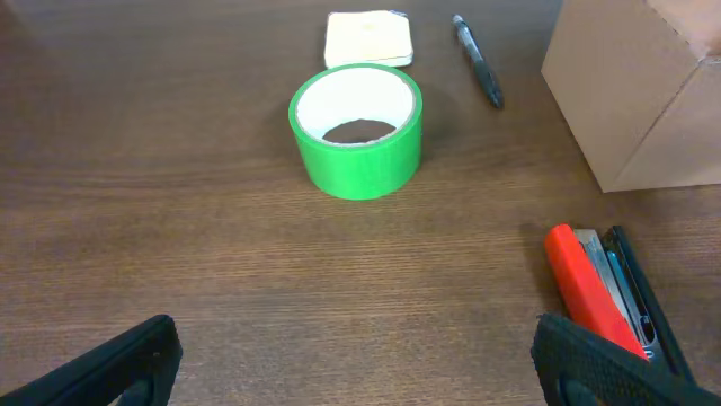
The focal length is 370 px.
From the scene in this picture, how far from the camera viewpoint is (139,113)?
345 millimetres

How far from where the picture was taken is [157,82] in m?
0.370

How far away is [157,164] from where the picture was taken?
30.2 cm

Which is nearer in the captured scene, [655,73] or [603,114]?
[655,73]

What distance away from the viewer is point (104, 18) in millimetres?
466

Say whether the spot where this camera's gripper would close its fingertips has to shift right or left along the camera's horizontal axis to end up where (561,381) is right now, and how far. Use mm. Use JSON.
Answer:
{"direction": "right", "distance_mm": 47}

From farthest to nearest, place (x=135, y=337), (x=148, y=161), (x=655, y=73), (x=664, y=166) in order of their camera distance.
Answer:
(x=148, y=161), (x=664, y=166), (x=655, y=73), (x=135, y=337)

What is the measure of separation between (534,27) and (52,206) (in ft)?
1.494

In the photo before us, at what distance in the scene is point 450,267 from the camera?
0.733 feet

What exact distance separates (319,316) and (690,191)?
0.824 ft

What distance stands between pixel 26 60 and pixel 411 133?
1.589 feet

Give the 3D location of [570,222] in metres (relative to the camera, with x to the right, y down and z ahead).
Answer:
(0.133, 0.012, 0.232)

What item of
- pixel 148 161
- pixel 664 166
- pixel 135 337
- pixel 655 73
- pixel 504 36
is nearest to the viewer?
pixel 135 337

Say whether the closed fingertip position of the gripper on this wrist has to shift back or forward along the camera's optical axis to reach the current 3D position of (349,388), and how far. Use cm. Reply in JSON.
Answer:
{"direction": "forward", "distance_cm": 9.6}

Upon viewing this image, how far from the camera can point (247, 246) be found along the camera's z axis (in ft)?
0.810

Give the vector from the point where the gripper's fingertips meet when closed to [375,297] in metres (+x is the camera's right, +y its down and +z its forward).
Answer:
(0.009, 0.021, 0.122)

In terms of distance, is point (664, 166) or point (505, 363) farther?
point (664, 166)

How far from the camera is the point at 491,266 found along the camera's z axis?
0.725 feet

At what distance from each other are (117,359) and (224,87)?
0.327m

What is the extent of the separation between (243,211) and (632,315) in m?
0.241

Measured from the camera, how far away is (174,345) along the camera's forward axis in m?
0.093

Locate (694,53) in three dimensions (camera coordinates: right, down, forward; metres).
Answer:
(0.154, -0.070, 0.168)

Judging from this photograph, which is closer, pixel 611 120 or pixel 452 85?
pixel 611 120

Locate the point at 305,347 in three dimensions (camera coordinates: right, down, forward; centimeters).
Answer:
(-3.2, 8.1, 20.5)

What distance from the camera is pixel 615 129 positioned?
22.3cm

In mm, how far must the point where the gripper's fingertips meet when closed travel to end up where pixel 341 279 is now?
132

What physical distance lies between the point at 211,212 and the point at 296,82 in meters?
0.152
